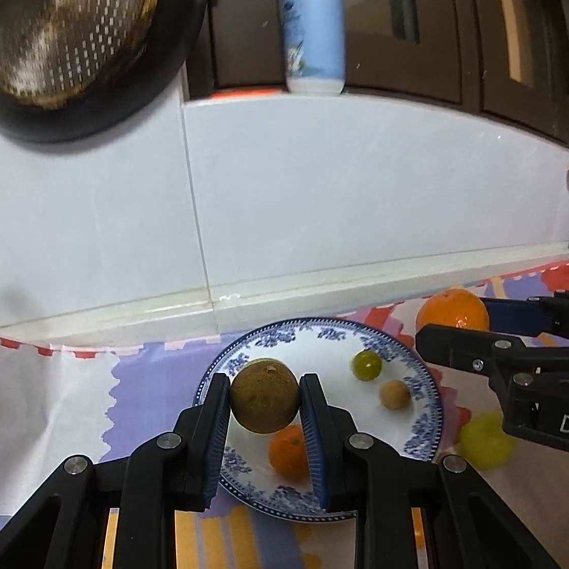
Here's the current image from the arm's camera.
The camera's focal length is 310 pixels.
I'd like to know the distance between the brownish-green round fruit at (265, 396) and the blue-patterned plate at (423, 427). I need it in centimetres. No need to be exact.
about 19 centimetres
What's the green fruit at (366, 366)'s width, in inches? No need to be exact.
about 1 inch
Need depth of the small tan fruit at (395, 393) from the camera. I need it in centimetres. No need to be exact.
about 24 centimetres
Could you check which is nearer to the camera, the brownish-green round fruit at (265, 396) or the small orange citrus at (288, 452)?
the brownish-green round fruit
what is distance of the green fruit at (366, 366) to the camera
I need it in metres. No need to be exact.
about 0.27 metres
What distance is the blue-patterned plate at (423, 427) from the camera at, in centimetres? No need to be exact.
about 22 centimetres
